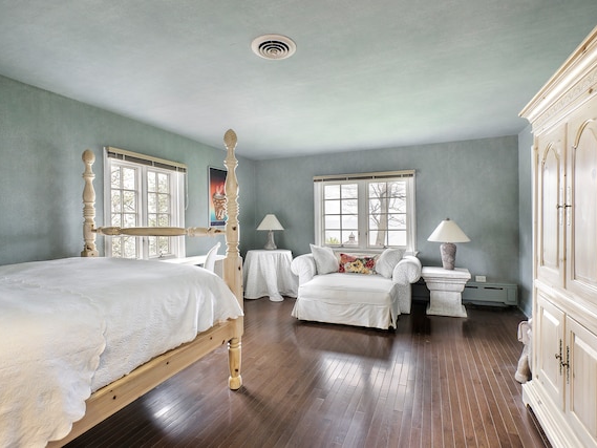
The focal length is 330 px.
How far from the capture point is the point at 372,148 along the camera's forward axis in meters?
5.19

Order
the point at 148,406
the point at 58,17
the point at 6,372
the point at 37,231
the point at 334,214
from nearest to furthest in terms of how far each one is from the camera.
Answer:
the point at 6,372
the point at 58,17
the point at 148,406
the point at 37,231
the point at 334,214

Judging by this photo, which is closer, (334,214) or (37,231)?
(37,231)

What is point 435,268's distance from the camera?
467cm

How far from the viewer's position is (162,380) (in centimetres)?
180

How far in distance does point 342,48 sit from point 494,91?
64.2 inches

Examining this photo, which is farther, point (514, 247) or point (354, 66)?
point (514, 247)

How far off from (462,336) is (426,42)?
2829 millimetres

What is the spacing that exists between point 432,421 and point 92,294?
2.01 metres

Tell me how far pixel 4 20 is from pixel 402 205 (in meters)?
4.66

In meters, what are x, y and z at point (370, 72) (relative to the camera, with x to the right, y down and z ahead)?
(0.55, -1.14, 2.52)

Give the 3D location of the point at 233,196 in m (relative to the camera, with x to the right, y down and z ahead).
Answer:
(-0.47, -0.19, 2.39)

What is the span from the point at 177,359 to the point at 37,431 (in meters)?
0.82

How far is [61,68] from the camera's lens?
2416mm

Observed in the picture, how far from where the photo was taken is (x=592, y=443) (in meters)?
1.40

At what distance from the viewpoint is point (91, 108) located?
321 centimetres

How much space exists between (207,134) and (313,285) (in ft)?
7.63

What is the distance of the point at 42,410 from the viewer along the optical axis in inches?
44.5

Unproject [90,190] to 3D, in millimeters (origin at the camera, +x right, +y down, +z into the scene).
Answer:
(-1864, -301, 2993)

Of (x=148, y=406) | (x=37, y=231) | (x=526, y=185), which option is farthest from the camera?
(x=526, y=185)

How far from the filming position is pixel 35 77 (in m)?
2.56

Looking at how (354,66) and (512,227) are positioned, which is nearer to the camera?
(354,66)

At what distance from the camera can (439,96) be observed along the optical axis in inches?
119
